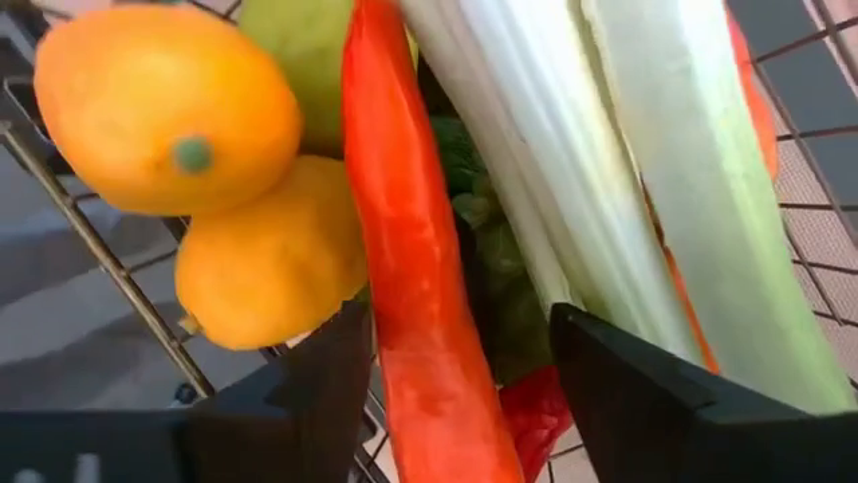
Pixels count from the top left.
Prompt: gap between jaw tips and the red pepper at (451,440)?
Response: About 2.9 centimeters.

